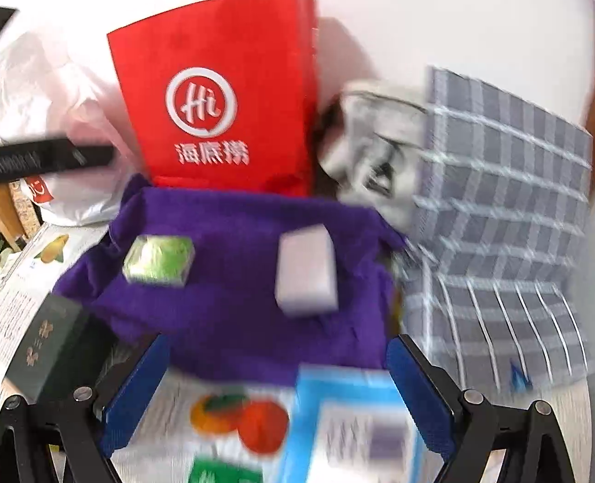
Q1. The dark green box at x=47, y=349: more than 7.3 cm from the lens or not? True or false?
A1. true

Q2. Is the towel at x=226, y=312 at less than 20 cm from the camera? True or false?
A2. false

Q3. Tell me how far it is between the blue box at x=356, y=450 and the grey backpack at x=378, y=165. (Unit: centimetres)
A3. 27.6 cm

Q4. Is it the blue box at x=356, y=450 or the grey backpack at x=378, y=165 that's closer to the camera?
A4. the blue box

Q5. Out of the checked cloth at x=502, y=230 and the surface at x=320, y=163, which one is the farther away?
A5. the surface at x=320, y=163

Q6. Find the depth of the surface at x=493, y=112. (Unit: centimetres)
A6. 20.1 cm

